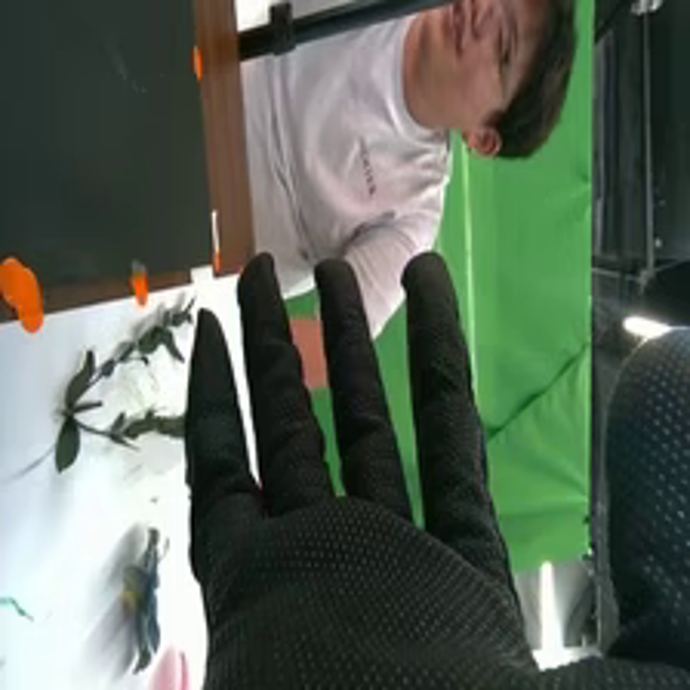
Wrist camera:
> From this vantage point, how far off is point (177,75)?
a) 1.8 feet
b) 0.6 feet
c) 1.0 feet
c) 1.0 feet
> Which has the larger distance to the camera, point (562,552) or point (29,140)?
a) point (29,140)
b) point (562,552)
b) point (562,552)
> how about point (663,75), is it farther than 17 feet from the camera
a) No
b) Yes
a) No
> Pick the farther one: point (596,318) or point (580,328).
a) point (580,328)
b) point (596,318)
b) point (596,318)
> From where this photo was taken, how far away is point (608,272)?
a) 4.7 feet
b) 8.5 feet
b) 8.5 feet
